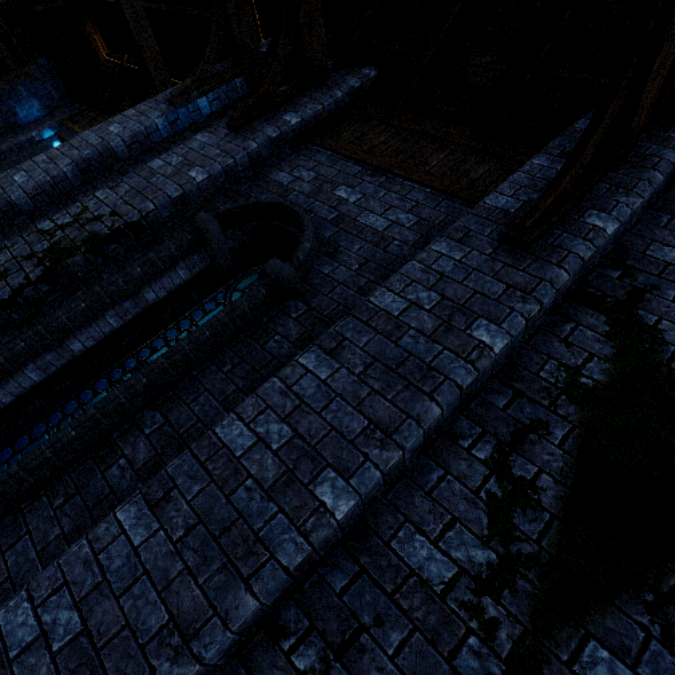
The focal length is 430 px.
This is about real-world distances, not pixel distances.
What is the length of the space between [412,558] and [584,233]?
8.98 feet

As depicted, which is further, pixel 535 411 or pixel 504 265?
pixel 504 265

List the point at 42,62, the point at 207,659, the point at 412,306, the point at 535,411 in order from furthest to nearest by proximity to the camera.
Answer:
1. the point at 42,62
2. the point at 412,306
3. the point at 535,411
4. the point at 207,659

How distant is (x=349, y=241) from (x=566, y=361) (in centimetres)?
218

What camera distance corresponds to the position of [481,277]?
10.8 ft

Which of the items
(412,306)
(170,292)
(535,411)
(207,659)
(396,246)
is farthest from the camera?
(170,292)

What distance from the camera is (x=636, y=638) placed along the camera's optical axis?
2111 millimetres

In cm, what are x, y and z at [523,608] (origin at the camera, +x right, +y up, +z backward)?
(94, -138, -223)

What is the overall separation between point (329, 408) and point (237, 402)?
850 mm

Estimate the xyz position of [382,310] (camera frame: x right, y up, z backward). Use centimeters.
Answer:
(33, 20, -323)

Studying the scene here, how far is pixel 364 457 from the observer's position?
253 centimetres

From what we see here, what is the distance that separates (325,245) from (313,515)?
8.81 ft

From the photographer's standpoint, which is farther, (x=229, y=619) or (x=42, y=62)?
(x=42, y=62)

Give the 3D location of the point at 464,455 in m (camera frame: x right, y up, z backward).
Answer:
(0.80, -0.75, -2.77)

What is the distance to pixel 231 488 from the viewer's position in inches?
99.1

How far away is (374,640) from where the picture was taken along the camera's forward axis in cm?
221

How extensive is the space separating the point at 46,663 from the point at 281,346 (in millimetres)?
2360

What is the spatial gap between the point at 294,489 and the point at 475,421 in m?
1.28

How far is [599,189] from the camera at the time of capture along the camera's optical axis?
375cm

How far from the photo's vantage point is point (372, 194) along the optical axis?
15.3ft

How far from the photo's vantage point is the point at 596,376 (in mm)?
2993

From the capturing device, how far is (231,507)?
244cm

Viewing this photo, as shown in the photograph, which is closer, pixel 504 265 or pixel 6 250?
pixel 504 265
